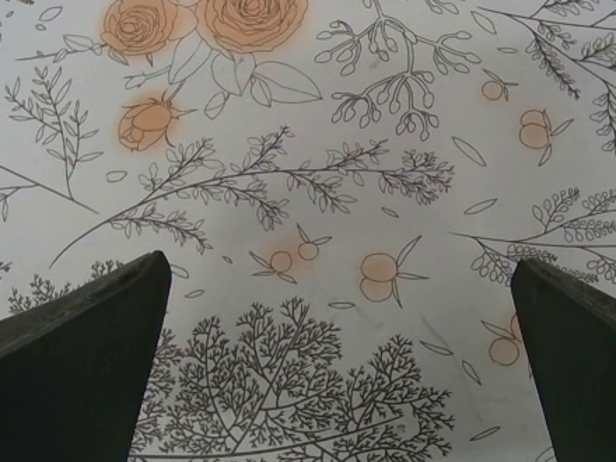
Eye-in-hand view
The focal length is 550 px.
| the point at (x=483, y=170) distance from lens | 6.8 inches |
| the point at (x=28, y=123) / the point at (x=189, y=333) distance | 3.7 inches |
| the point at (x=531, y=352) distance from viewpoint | 5.3 inches |
